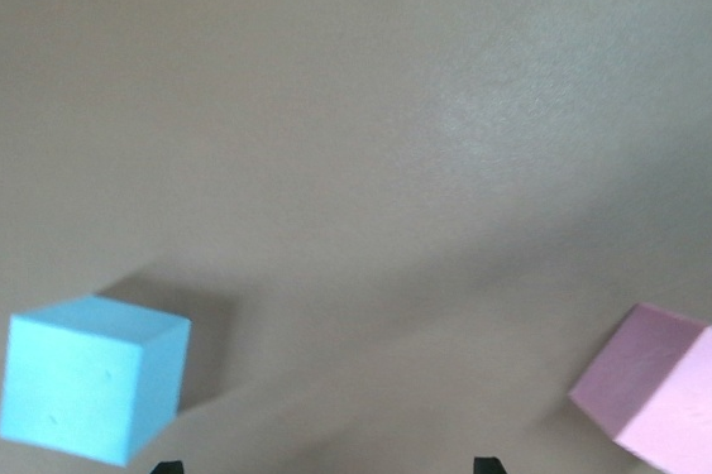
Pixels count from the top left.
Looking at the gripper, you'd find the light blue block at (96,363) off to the left in this shot.
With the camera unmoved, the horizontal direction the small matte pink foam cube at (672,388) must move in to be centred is left.
